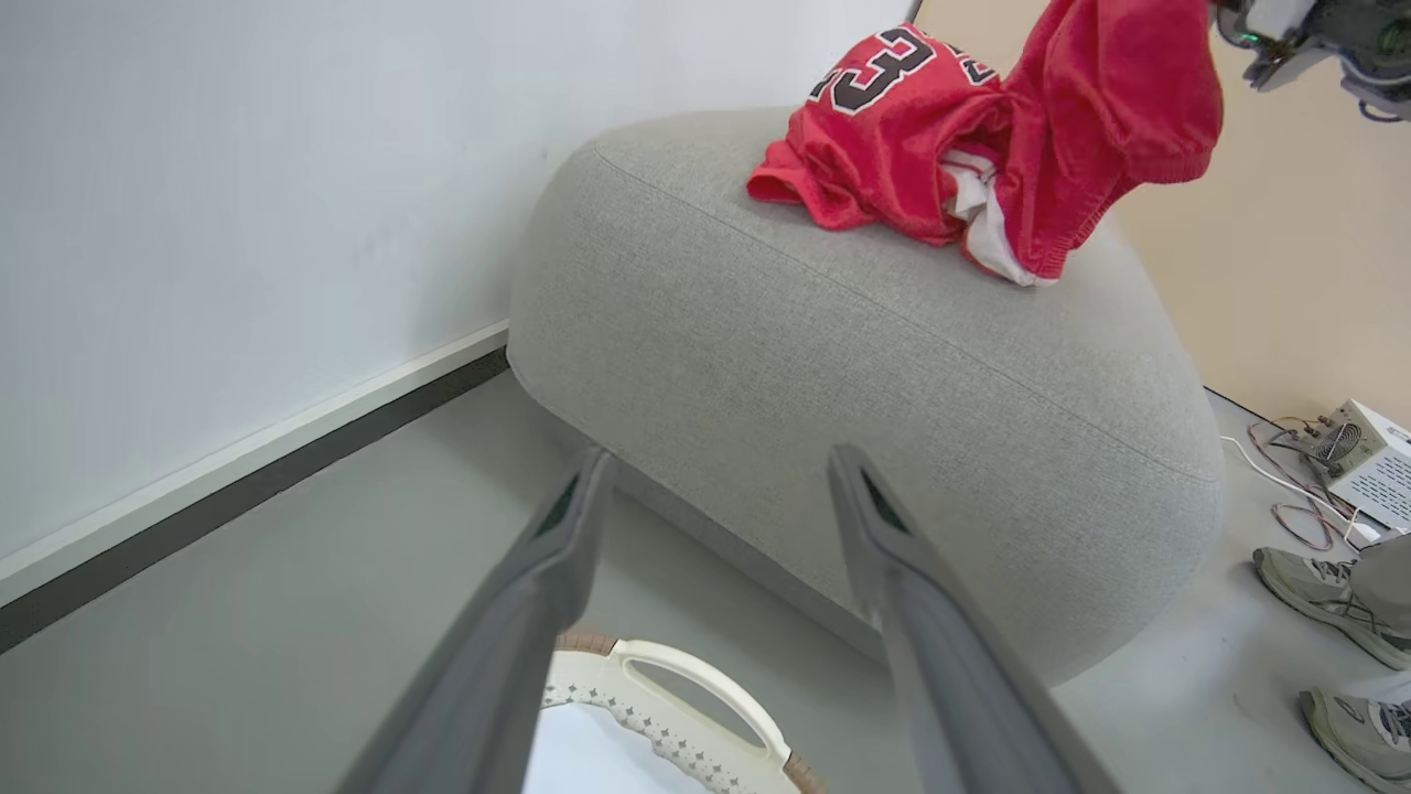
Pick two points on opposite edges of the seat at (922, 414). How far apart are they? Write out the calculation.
True span ≈ 53.7 cm
Edge pixels: (516, 274), (1223, 518)
Span in the image = √((1223 - 516)² + (518 - 274)²) = 748 px
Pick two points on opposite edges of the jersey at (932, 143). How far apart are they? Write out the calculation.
True span ≈ 26.3 cm
Edge pixels: (771, 143), (1216, 143)
Span in the image = 1216 - 771 = 445 px
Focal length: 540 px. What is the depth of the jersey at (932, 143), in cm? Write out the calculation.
Depth = focal length × true span / span in the image = 540 × 26.3 / 445 = 31.9 cm
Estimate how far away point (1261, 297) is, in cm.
124.8
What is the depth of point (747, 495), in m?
0.421
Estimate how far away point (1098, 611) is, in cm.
34.7
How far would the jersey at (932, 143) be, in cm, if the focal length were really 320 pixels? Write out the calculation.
Depth = focal length × true span / span in the image = 320 × 26.3 / 445 = 18.9 cm
